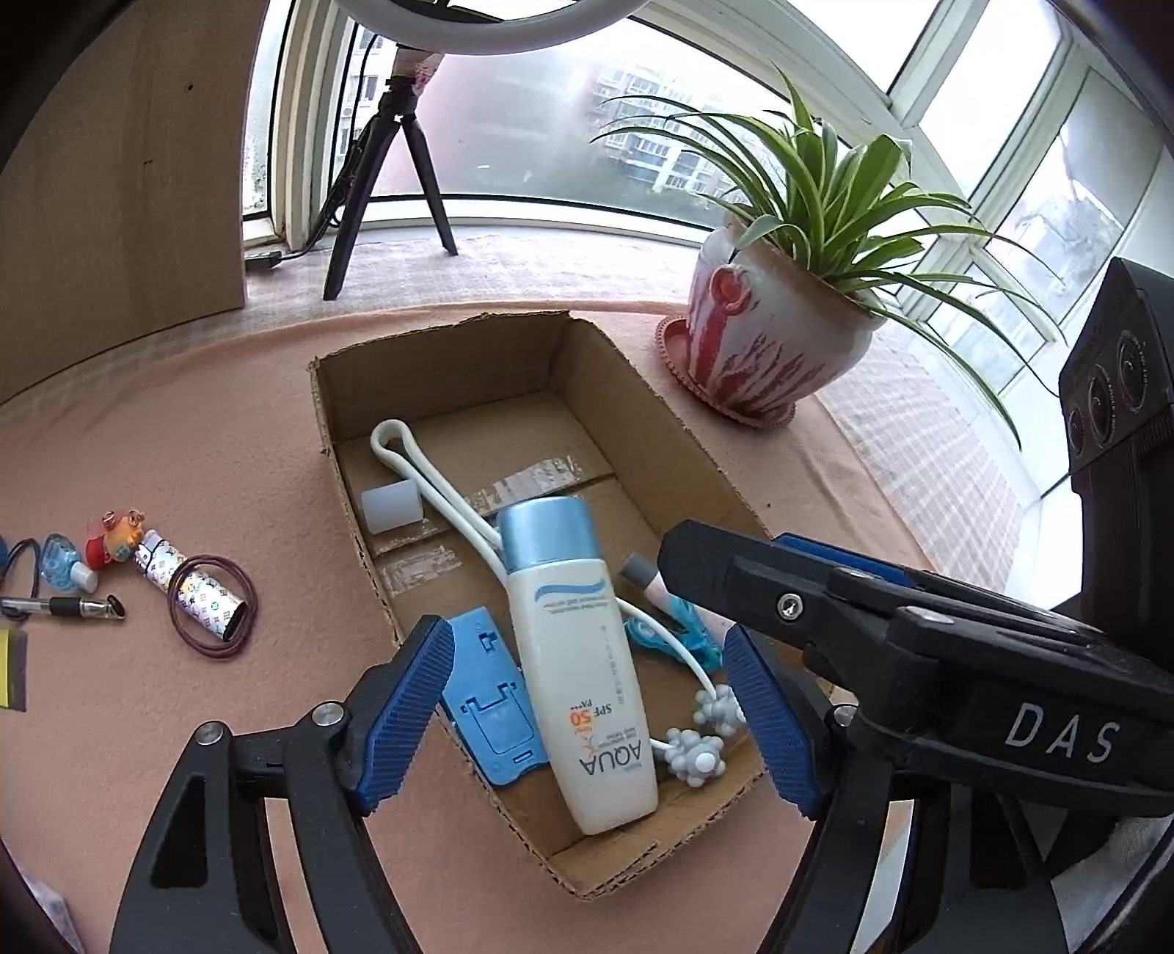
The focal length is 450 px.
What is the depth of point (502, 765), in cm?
16.4
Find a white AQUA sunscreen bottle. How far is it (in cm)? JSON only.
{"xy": [579, 660], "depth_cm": 16.2}
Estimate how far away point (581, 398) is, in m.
0.291
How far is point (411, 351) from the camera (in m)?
0.221
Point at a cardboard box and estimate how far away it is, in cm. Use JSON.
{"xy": [323, 412], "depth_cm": 18.0}
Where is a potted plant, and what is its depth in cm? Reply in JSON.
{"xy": [770, 344], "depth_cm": 29.1}
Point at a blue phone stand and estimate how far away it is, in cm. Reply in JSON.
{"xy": [491, 704], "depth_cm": 17.8}
